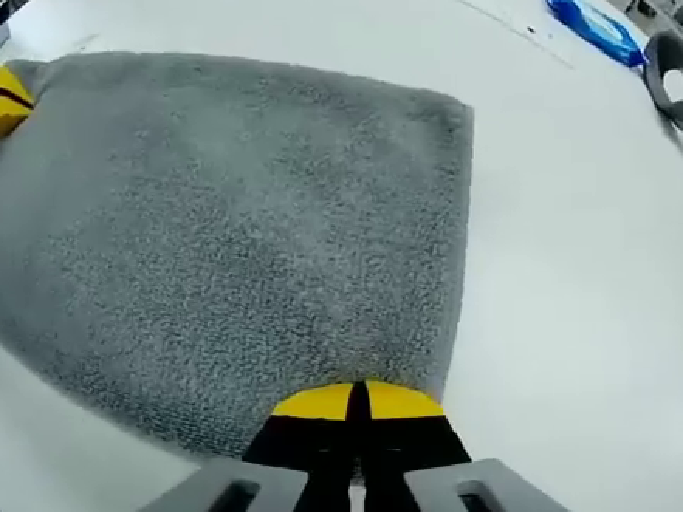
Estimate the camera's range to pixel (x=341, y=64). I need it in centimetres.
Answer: around 17.7 centimetres
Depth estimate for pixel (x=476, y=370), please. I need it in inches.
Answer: around 5.2 inches
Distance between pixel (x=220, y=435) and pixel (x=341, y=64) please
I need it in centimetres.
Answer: around 20.4 centimetres
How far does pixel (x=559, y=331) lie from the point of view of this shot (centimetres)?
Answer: around 14.3 centimetres
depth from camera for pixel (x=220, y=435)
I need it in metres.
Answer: around 0.104 metres
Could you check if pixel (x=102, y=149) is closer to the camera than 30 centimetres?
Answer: yes
